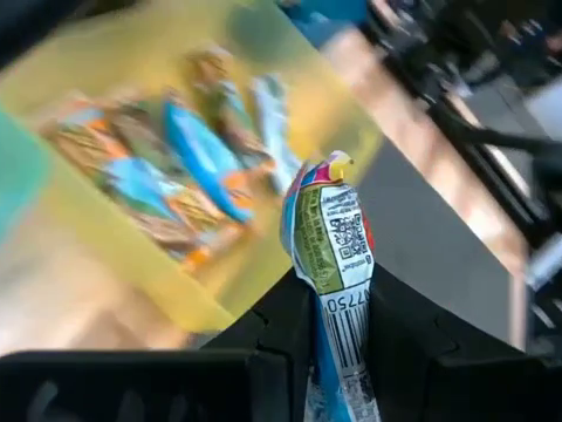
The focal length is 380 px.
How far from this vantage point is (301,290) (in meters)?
0.084

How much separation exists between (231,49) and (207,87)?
7.7 centimetres

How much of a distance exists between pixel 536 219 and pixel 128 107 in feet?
2.226

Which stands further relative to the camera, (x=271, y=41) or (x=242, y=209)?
(x=271, y=41)

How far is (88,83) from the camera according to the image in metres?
0.255

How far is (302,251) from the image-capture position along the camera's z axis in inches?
3.43

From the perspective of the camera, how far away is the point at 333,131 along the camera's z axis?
39.3cm

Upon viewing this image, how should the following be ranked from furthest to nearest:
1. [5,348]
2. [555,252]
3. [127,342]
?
[555,252], [127,342], [5,348]

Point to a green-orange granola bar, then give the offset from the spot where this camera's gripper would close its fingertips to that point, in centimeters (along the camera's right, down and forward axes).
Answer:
(329, 239), offset (-0.6, -1.4, -2.4)

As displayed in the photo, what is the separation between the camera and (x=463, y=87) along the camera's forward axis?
0.594m

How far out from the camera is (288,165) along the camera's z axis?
1.098 ft

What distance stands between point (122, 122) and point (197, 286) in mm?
134

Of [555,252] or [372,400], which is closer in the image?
[372,400]

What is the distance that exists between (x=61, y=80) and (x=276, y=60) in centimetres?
20.2

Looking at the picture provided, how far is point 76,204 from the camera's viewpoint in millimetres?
203

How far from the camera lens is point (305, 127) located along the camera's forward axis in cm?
40.1

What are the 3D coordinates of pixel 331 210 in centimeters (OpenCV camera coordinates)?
(1.2, 0.0, 8.7)

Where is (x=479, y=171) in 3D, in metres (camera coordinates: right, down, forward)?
(0.339, -0.067, 0.627)
